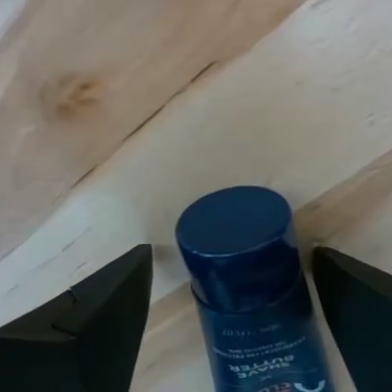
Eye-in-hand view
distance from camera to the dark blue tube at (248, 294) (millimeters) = 87
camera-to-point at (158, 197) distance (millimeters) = 117
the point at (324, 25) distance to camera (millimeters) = 94
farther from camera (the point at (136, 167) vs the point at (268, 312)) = point at (136, 167)
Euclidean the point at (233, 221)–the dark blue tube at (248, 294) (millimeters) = 19
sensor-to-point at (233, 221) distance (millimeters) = 92
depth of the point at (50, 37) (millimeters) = 105
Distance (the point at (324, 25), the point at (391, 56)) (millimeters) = 20
